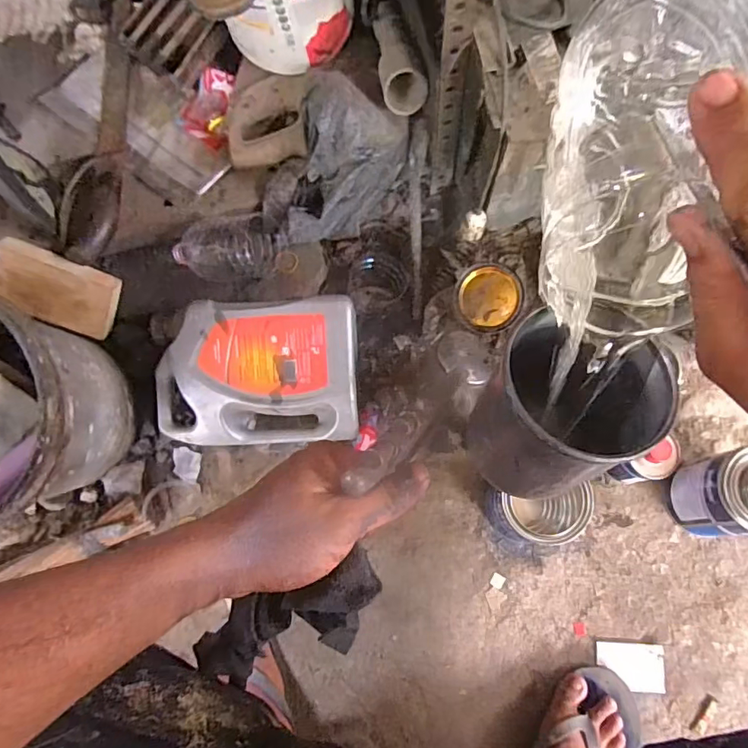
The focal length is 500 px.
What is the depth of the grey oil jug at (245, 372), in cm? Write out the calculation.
Opposite edges: (155, 372), (356, 372)
Real span ≈ 28.4 cm
Span in the image = 356 - 155 = 201 px
Distance = focal length · real span / span in the image = 500 · 28.4 / 201 = 70.6 cm
